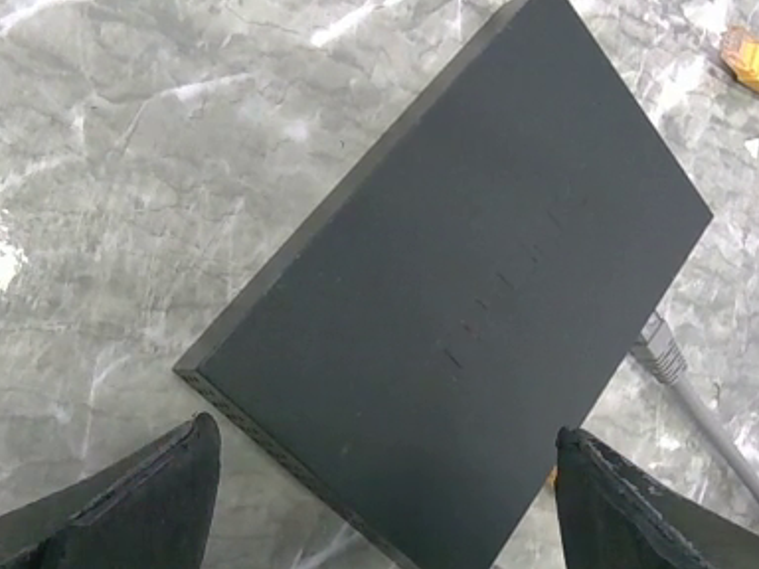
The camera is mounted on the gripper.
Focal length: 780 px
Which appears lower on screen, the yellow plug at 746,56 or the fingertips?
The fingertips.
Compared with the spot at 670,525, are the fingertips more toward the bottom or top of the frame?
Top.
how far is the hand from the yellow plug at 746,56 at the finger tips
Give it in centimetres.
Around 24.7 cm.
